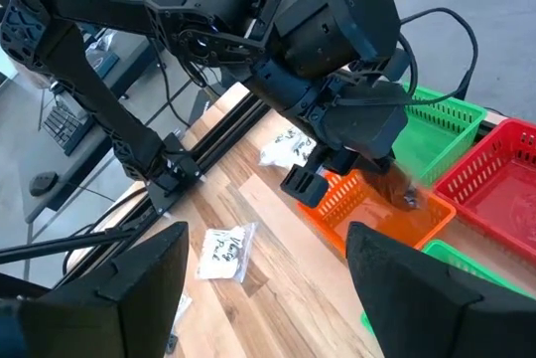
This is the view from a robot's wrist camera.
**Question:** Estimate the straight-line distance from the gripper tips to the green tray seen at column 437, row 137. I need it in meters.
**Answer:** ~0.418 meters

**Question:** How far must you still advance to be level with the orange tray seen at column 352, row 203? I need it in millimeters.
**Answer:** ~314 millimeters

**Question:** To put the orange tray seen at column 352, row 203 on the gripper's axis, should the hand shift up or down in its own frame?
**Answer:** down

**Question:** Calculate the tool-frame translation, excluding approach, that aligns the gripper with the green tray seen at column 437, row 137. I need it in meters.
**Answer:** right: 0.257 meters, down: 0.042 meters

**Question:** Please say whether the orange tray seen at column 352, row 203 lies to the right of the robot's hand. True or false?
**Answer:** true

